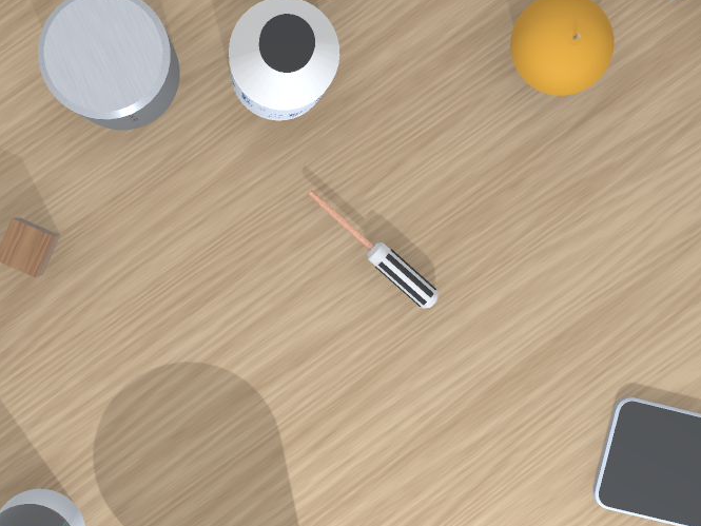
Distance, the point at (411, 32) to the screwdriver at (389, 264) (cm)? Leave out the unit.

15.5

Distance, the bottle at (283, 57) to the block at (26, 247) (cm)? Leave out the unit.

22.5

Distance, the point at (646, 417) to the point at (532, 254) (cm)? Leave out the unit.

13.4

Distance, the point at (566, 53) to the point at (617, 30) (cm)? Leave out the unit.

8.2

Distance, the point at (167, 284) to the point at (120, 18) (cm)? Leave out the unit.

19.2

